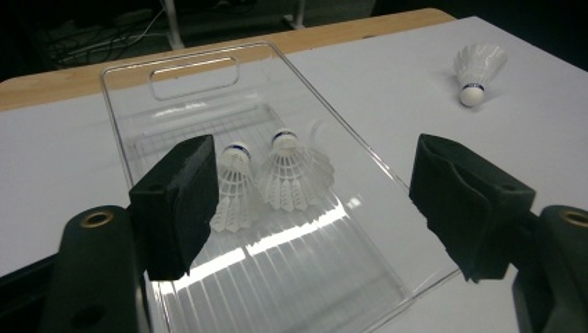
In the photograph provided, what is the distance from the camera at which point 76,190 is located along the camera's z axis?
257 mm

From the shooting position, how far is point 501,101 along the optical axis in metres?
0.417

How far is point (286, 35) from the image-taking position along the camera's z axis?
51.9 centimetres

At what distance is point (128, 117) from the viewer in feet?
1.055

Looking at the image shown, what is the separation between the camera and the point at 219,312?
8.02 inches

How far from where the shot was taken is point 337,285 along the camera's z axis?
0.225 meters

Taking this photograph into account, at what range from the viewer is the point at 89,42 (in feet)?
5.371

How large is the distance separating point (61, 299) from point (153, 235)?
2.4 cm

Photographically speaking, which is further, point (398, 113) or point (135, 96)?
point (398, 113)

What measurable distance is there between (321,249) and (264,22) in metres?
2.049

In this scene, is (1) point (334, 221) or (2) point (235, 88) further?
(2) point (235, 88)

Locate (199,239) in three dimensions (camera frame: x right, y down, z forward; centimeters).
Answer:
(-2.7, 2.1, 8.6)

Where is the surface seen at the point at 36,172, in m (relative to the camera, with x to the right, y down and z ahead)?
(-0.228, 0.005, 0.265)

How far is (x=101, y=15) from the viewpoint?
1.720 m

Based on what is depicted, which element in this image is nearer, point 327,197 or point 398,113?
point 327,197

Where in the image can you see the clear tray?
(347, 149)

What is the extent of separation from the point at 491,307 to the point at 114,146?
0.355 m

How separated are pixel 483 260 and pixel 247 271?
178 millimetres
